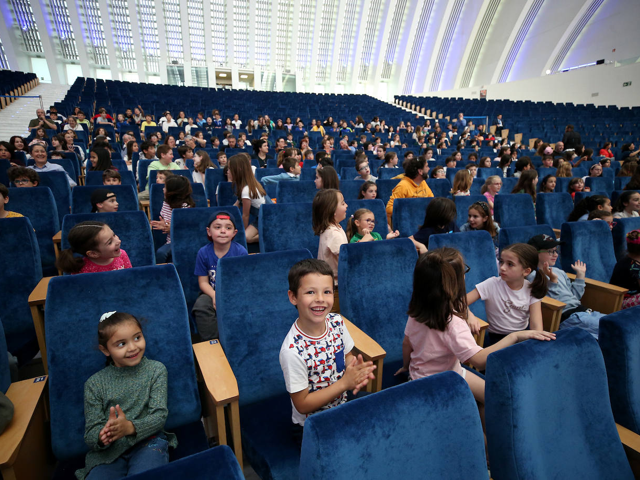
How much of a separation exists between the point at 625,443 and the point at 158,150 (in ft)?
15.2

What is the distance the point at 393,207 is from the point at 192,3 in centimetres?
2162

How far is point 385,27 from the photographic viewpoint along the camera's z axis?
20510 millimetres

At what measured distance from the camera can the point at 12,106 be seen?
9123 mm

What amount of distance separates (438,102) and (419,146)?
25.4 feet

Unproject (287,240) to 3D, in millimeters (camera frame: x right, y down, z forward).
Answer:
(-221, 4, 2470)

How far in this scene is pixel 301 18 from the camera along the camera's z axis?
68.2ft

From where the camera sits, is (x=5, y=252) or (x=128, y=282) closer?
(x=128, y=282)

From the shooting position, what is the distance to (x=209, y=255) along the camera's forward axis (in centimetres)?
193

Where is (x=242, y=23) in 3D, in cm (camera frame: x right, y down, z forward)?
(-432, -1207, 1996)

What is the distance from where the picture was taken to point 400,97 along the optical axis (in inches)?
687

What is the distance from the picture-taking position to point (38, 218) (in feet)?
8.81

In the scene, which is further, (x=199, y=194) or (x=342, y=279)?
(x=199, y=194)

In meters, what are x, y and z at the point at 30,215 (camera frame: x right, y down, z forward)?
(-2.10, -0.18, 2.65)

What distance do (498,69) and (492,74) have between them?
0.32 meters

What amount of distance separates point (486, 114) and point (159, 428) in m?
13.3

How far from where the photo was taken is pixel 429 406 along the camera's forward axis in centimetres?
70

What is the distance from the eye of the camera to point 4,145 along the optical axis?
174 inches

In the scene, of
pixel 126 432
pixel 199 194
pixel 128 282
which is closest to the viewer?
pixel 126 432

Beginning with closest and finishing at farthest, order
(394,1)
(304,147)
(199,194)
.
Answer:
(199,194) < (304,147) < (394,1)

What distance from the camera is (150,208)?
10.1 ft

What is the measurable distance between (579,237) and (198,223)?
8.23 ft

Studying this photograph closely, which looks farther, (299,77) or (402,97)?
(299,77)
